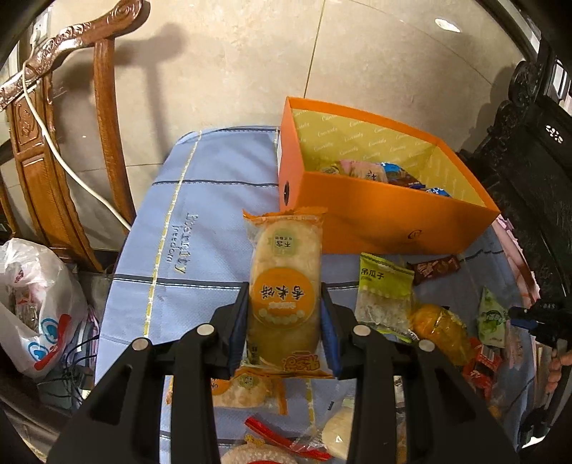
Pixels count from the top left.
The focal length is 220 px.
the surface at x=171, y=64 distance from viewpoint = 10.5 inches
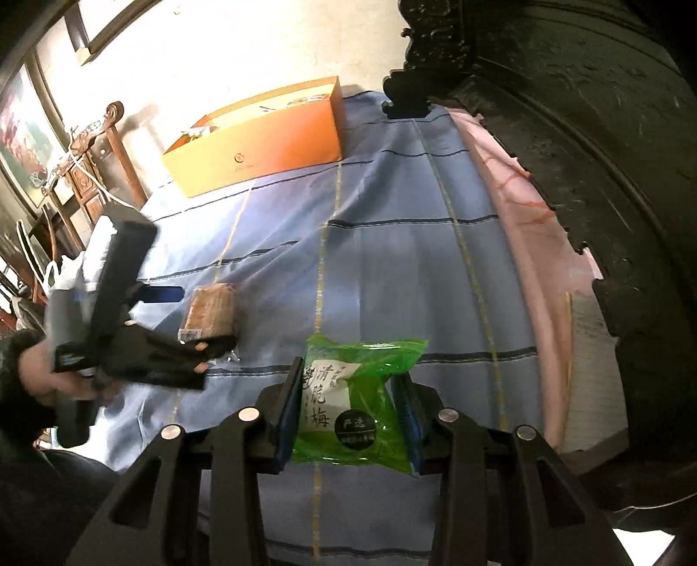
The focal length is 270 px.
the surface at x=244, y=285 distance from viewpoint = 12.7 inches
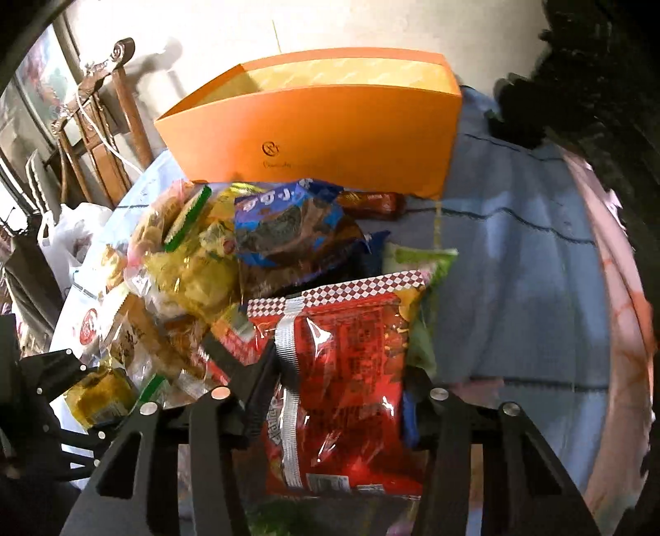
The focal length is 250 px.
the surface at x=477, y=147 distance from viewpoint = 10.5 inches
